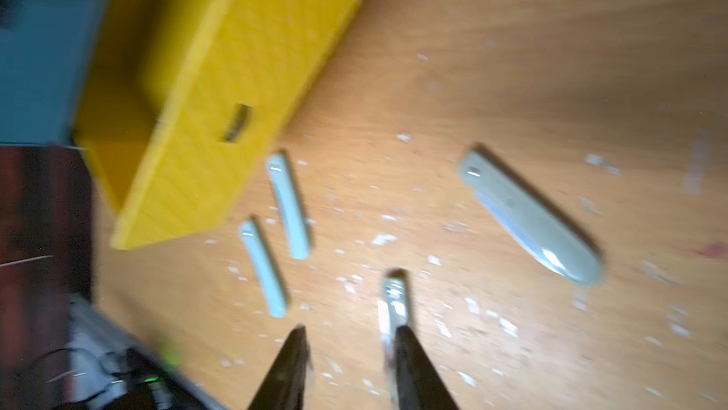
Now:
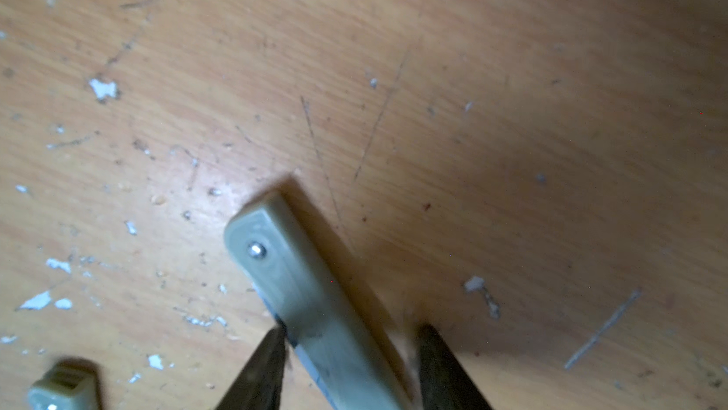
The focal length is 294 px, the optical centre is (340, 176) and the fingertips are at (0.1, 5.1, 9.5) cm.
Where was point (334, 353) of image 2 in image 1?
[525, 213]
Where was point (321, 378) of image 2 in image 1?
[520, 230]
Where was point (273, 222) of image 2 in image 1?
[477, 156]
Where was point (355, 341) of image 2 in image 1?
[537, 203]
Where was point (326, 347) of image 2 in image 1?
[520, 210]
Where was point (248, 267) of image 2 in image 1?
[471, 181]
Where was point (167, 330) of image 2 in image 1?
[438, 239]
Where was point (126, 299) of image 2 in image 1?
[418, 226]
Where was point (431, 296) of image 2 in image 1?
[572, 175]
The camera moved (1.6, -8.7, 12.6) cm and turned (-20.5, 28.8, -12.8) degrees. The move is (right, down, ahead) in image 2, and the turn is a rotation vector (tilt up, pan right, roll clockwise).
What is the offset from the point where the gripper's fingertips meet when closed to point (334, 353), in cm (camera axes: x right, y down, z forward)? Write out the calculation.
In image 1: (525, 213)
Lens distortion: small
Corrected for the turn = (525, 213) rotated by (20.5, -28.8, 12.8) degrees = (358, 127)
Shift in y = 127 - 353 = -226 px
Pixels from centre = 127 - 176 = -49 px
Depth = (focal length · move down - pixels from centre · move ahead) / shift = (294 · (-8.7) - (-49) · 12.6) / (-226) = (-2557.8 - (-617.4)) / (-226) = -1940.4 / (-226) = 8.6 cm
Right of the camera ≈ -0.2 cm
Down from the camera ≈ 4.8 cm
From the fingertips = (right, down, depth) - fingertips = (-0.2, 4.8, 8.6) - (0.1, 5.1, 9.5) = (-0.3, -0.3, -0.9) cm
Between the fingers? yes
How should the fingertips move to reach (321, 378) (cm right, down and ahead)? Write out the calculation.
In image 1: (520, 230)
Lens distortion: small
Corrected for the turn = (520, 230) rotated by (20.5, -28.8, 12.8) degrees = (350, 140)
Shift in y = 140 - 378 = -238 px
Pixels from centre = 140 - 176 = -36 px
Depth = (focal length · move down - pixels from centre · move ahead) / shift = (294 · (-8.7) - (-36) · 12.6) / (-238) = (-2557.8 - (-453.6)) / (-238) = -2104.2 / (-238) = 8.8 cm
Right of the camera ≈ -0.6 cm
Down from the camera ≈ 5.7 cm
From the fingertips = (right, down, depth) - fingertips = (-0.6, 5.7, 8.8) - (0.1, 5.1, 9.5) = (-0.7, 0.6, -0.7) cm
Between the fingers? yes
